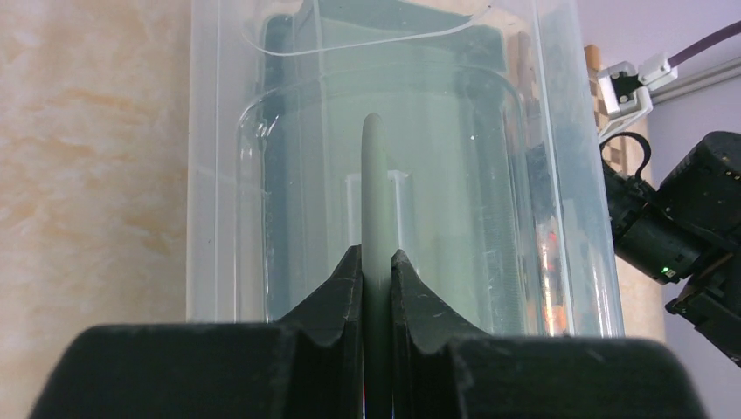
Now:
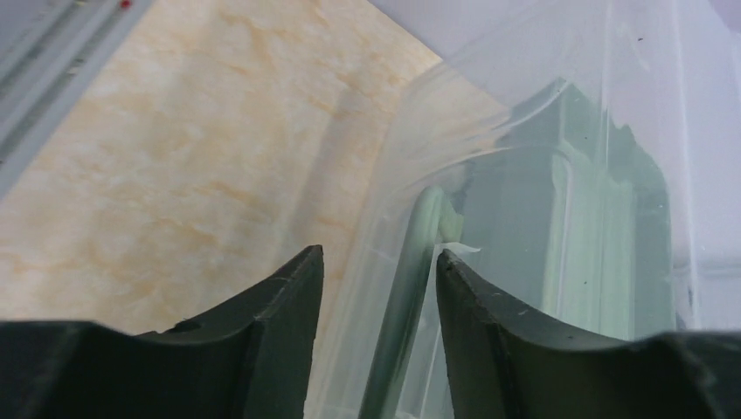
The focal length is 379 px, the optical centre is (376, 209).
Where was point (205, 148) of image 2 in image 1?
[45, 55]
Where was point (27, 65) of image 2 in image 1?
out of view
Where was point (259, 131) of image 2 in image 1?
[107, 26]
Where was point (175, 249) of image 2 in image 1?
[46, 166]
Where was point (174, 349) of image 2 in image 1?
on the gripper
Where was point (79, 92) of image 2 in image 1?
out of view
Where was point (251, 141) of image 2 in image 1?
[100, 40]
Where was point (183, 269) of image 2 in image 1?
[64, 184]
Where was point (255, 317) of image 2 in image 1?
on the gripper
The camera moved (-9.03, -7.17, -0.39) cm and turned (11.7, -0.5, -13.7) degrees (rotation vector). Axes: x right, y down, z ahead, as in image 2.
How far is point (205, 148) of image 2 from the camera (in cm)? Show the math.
Match in image 1: (45, 55)
Lens distortion: small
With the camera's turn undone = (45, 55) rotated by (-11.7, 0.5, 13.7) degrees = (109, 74)
Shift in x = 109 - 205 = -96 px
Pixels from centre = 109 - 376 = -267 px
Depth = (focal length * move right - pixels from centre * move ahead) / shift = (379 * (-9.03) - (-267) * (-0.39)) / (-96) = (-3422.37 - 104.13) / (-96) = -3526.5 / (-96) = 36.7 cm
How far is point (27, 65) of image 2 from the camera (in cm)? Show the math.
Match in image 1: out of view, so can't triangulate
Depth by eye ~ 32.6 cm
